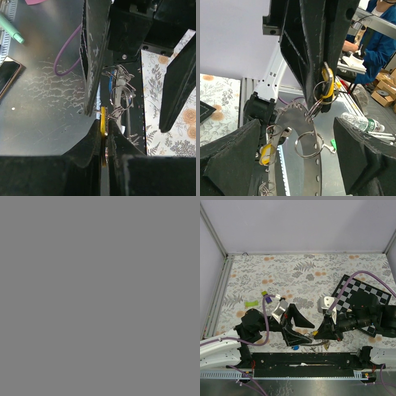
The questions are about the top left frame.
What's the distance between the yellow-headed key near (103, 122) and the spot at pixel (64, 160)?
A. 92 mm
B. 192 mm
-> A
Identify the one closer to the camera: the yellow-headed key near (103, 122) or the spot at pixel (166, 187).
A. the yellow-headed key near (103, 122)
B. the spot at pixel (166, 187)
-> B
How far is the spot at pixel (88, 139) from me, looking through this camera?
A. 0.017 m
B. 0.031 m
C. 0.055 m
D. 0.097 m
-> D
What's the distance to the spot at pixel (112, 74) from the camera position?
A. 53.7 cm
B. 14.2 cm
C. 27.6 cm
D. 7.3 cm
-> A
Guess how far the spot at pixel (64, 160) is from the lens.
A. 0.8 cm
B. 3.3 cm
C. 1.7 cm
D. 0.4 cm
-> B
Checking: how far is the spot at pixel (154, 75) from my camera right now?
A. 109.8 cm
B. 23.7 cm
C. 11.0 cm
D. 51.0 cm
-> D
